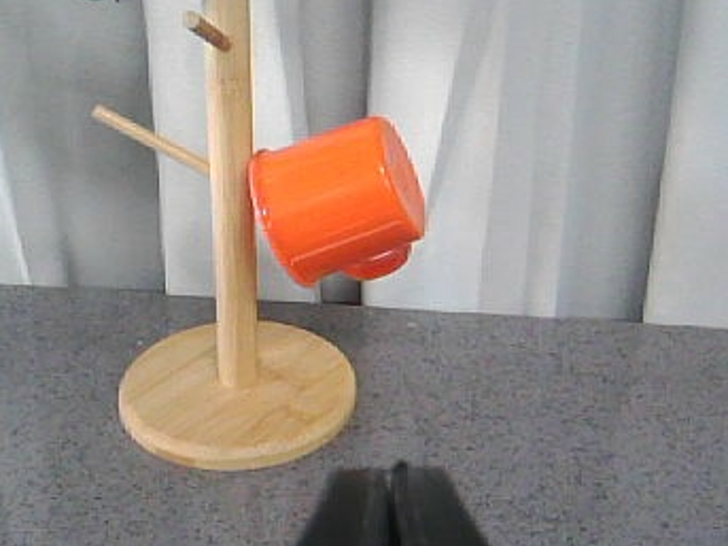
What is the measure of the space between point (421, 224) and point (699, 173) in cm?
20.0

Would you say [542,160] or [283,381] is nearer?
[283,381]

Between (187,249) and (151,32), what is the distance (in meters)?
0.141

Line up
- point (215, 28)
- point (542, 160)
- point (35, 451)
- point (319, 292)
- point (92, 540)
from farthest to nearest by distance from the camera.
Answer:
1. point (319, 292)
2. point (542, 160)
3. point (35, 451)
4. point (92, 540)
5. point (215, 28)

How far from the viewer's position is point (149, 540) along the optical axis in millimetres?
491

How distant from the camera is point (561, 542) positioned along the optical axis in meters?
0.496

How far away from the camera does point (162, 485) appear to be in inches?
20.71

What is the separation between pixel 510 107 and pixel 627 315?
0.179 meters

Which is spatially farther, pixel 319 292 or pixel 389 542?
pixel 319 292

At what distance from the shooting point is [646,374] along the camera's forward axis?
62.2cm

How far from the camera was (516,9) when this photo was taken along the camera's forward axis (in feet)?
1.899

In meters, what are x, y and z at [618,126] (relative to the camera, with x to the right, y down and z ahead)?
(0.156, -0.090, 0.640)

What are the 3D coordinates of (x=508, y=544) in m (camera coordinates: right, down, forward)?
(0.069, 0.129, 0.494)

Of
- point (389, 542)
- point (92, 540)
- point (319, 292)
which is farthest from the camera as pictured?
point (319, 292)

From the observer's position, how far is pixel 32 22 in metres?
0.640

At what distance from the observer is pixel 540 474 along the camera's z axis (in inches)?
21.26

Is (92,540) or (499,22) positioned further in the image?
(499,22)

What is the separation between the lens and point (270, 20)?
0.598 m

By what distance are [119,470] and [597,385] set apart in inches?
10.83

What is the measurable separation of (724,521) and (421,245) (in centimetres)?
25.0

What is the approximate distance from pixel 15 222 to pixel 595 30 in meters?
0.380

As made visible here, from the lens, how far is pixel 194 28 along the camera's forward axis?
447mm

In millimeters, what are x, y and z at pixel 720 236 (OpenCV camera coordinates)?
(220, -22, 642)
